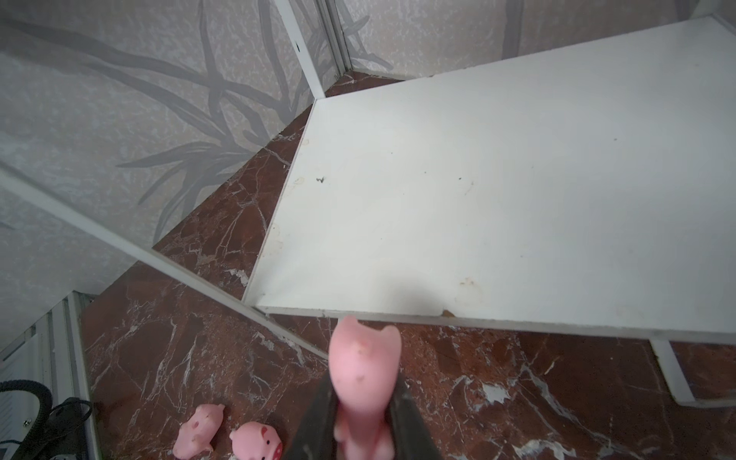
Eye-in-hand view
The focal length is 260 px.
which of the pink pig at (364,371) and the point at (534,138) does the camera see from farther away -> point at (534,138)
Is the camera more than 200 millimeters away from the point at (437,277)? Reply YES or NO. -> NO.
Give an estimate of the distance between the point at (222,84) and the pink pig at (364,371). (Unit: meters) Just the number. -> 0.601
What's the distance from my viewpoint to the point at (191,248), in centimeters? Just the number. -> 45.4
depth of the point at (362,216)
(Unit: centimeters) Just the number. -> 16.5
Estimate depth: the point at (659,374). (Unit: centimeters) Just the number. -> 20.8
